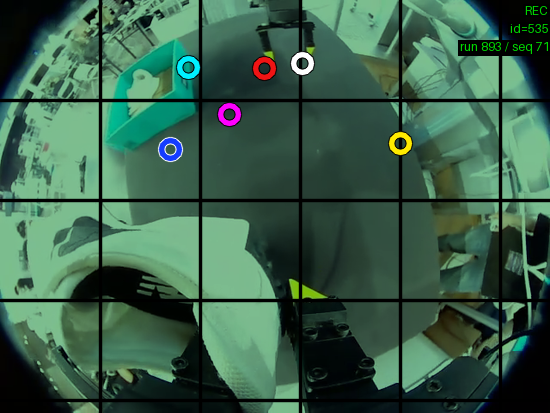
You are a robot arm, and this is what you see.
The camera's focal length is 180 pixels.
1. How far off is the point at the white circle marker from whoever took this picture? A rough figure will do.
About 48 cm.
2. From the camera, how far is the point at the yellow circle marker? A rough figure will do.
I'd estimate 45 cm.
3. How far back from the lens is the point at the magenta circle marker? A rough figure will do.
About 48 cm from the camera.
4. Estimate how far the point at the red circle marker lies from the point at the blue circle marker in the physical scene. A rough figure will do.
About 42 cm.
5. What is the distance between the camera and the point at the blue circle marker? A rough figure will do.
It's roughly 49 cm from the lens.
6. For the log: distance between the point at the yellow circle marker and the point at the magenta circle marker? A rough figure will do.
About 54 cm.
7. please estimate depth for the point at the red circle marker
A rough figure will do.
The camera is 48 cm from the point at the red circle marker.
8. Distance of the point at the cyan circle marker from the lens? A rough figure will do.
Depth: 48 cm.
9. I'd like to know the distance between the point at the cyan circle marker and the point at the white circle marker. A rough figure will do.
That's roughly 44 cm.
